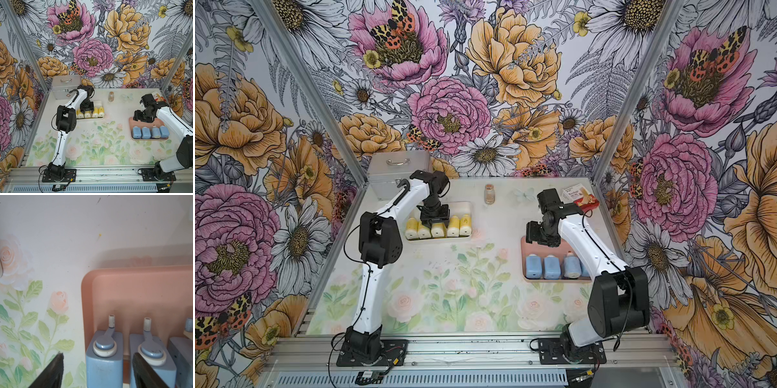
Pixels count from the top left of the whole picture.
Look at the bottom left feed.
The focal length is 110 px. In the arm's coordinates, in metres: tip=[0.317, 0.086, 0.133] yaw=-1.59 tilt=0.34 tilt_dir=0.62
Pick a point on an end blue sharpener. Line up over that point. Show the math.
End blue sharpener: pixel (103, 360)
Spot straight below the gripper: (111, 311)
Offset right in the picture ≈ -0.002 m
Offset up in the picture ≈ -0.040 m
Picture right, in the arm's axes = (cos(yaw), sin(yaw)) = (cos(-1.59), sin(-1.59)) = (-0.019, -1.000)
Picture up, in the arm's axes = (-sin(yaw), cos(yaw)) = (1.000, -0.019)
Move = offset right · picture right + offset up · picture up = -0.002 · (-0.019, -1.000) + (-0.040) · (1.000, -0.019) = (-0.040, 0.003) m
New position = tip + move = (0.317, 0.086) + (-0.040, 0.003) = (0.277, 0.089) m
Length of the move = √((-0.040)² + 0.003²) = 0.040 m
Lined up before the move (within 0.02 m)? 0.040 ≥ 0.02, so no
